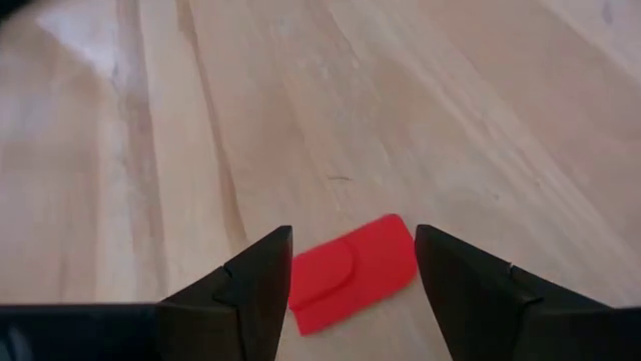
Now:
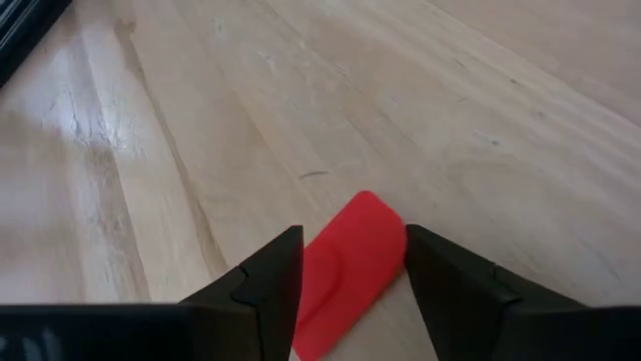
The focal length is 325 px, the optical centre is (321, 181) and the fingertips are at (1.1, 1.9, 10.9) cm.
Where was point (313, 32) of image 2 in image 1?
[369, 58]
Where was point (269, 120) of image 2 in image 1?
[312, 125]
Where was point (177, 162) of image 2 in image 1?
[215, 132]
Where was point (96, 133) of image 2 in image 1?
[135, 80]
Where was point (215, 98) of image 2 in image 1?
[264, 83]
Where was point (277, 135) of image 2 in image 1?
[316, 139]
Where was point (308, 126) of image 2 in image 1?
[346, 140]
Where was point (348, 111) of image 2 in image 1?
[382, 134]
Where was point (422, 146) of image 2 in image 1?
[437, 182]
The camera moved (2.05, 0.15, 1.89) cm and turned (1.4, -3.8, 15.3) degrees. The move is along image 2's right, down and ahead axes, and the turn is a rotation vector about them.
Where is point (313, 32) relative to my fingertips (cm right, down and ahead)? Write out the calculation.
Same point in image 1: (369, 58)
Lens distortion: small
Corrected for the turn = (369, 58) rotated by (-1.4, 3.8, -15.3) degrees = (357, 55)
Disparity in x = 357 - 313 = 44 px
Pixels from centre = 357 - 321 = 36 px
Depth = (focal length * move right - pixels from centre * move ahead) / disparity = (325 * 2.05 - 36 * 1.89) / 44 = (666.25 - 68.04) / 44 = 598.21 / 44 = 13.6 cm
Right of the camera = (x - centre x) * depth / focal length = (313 - 321) * 13.6 / 325 = -0.3 cm
Down from the camera = (y - centre y) * depth / focal length = (32 - 181) * 13.6 / 325 = -6.2 cm
Offset = (right, down, depth) - fingertips = (-0.3, -6.2, 13.6) - (1.1, 1.9, 10.9) = (-1.4, -8.1, 2.7) cm
Between the fingers? no
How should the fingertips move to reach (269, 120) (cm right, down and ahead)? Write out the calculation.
Same point in image 1: (312, 125)
Lens distortion: small
Corrected for the turn = (312, 125) rotated by (-1.4, 3.8, -15.3) degrees = (320, 135)
Disparity in x = 320 - 269 = 51 px
Pixels from centre = 320 - 321 = -1 px
Depth = (focal length * move right - pixels from centre * move ahead) / disparity = (325 * 2.05 - (-1) * 1.89) / 51 = (666.25 - (-1.89)) / 51 = 668.14 / 51 = 13.1 cm
Right of the camera = (x - centre x) * depth / focal length = (269 - 321) * 13.1 / 325 = -2.1 cm
Down from the camera = (y - centre y) * depth / focal length = (120 - 181) * 13.1 / 325 = -2.5 cm
Offset = (right, down, depth) - fingertips = (-2.1, -2.5, 13.1) - (1.1, 1.9, 10.9) = (-3.2, -4.4, 2.2) cm
Between the fingers? no
